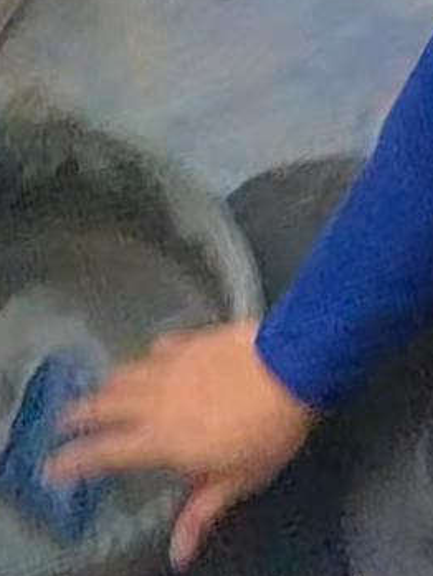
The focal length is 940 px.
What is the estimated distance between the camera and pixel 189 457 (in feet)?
1.764

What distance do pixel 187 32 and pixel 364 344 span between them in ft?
2.169

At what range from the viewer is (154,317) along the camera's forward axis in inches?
33.41

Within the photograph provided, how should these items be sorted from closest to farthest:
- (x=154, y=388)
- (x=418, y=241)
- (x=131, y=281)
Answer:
(x=418, y=241) → (x=154, y=388) → (x=131, y=281)

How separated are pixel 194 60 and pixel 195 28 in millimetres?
36

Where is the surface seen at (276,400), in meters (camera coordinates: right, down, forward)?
(0.034, 0.063, 0.524)

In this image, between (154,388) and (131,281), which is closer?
(154,388)

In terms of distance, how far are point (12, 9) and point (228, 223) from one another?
57.4 cm

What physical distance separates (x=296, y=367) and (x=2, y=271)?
0.336 meters

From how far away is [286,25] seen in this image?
106.4cm

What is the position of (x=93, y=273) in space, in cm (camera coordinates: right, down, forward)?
(-10.1, -1.2, 80.6)

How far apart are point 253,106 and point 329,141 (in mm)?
88

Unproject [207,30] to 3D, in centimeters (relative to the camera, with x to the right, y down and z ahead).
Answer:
(-0.8, -28.8, 107.2)

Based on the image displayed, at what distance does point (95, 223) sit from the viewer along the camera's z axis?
77.8 cm

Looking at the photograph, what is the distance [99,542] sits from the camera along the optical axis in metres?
0.808

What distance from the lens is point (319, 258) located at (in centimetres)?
50.2

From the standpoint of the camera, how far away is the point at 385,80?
39.40 inches

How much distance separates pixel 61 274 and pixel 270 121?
31.0 centimetres

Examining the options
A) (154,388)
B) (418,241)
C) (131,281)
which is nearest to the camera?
(418,241)

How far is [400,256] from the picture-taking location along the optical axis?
1.625 ft

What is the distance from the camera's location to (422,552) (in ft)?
1.701

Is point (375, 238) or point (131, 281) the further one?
point (131, 281)
